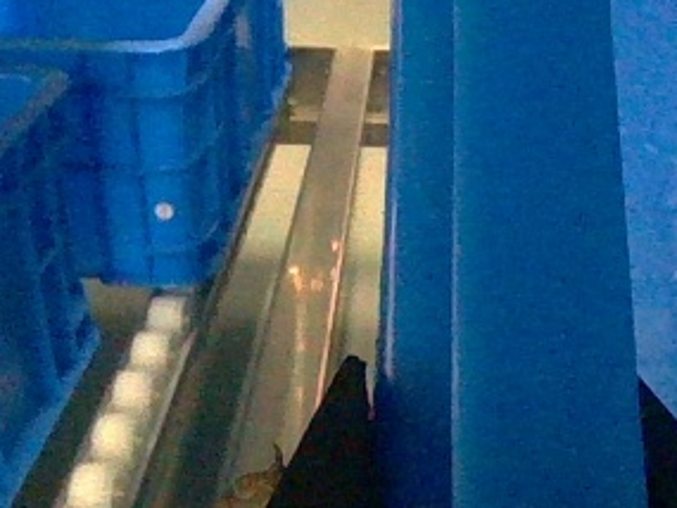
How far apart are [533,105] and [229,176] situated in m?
0.580

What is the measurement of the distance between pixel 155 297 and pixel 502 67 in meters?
0.551

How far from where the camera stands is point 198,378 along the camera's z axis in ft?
1.970

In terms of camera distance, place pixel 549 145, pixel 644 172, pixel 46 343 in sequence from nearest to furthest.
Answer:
pixel 549 145 < pixel 644 172 < pixel 46 343

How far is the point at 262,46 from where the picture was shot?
0.764m

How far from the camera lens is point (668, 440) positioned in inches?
3.18

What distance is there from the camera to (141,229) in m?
0.594

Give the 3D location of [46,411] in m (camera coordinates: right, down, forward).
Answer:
(-0.147, 0.080, 0.508)

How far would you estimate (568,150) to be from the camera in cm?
8.1

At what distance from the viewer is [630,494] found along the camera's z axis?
0.071 meters

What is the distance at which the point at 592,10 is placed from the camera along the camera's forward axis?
8.6 cm

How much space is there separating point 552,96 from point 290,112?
2.668ft

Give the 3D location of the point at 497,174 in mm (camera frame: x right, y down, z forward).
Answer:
(13, -7, 80)

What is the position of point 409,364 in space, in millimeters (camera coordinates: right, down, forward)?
(7, 10, 89)

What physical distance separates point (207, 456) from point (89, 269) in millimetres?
141

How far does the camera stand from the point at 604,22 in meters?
0.086

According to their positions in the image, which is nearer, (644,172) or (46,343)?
(644,172)

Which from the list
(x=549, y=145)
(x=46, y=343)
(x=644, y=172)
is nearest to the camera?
(x=549, y=145)

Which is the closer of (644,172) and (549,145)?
(549,145)

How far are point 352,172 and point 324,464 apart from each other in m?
0.685

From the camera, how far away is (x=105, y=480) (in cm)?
49.2
